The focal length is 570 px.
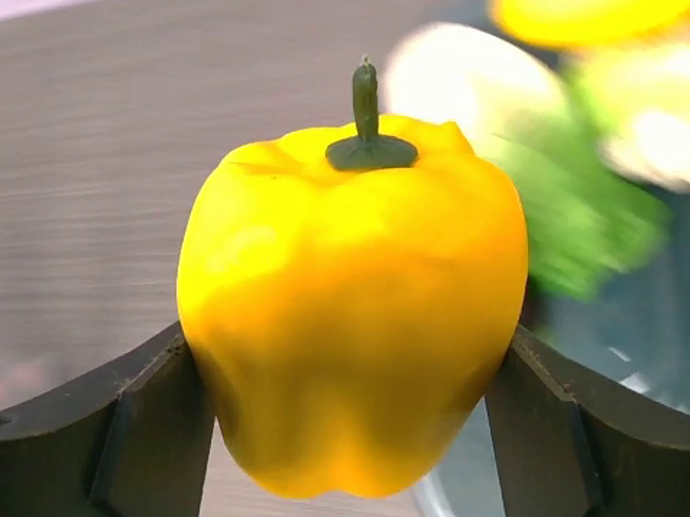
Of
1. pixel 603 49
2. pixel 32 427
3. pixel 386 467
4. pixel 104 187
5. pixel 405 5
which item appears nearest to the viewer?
pixel 32 427

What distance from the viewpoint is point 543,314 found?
38.6 centimetres

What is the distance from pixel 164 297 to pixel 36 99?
28.1 centimetres

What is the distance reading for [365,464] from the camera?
0.115 metres

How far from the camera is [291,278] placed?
0.092 m

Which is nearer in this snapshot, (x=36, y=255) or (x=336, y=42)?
(x=336, y=42)

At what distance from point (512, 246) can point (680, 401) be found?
1.064 feet

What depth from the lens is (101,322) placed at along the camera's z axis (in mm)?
534

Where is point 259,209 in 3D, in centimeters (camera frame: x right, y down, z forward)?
(-1.4, -0.8, 9.6)

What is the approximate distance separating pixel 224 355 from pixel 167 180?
457mm

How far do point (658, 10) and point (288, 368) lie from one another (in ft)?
0.964

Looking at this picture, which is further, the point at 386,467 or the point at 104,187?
the point at 104,187

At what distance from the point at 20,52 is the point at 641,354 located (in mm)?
676

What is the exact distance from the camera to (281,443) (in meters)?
0.114

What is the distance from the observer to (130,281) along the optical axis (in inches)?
20.81

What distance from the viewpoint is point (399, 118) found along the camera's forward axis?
12.5 cm

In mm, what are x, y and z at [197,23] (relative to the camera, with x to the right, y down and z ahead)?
(-140, -223, 541)

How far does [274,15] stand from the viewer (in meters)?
0.509

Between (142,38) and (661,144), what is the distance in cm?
48.4

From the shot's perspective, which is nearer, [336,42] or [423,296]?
[423,296]

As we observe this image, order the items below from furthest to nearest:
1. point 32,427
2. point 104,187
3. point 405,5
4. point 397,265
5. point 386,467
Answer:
point 104,187, point 405,5, point 386,467, point 397,265, point 32,427

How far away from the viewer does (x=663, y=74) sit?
0.968 ft

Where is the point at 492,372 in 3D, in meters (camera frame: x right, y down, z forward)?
(0.031, 0.024, 0.116)
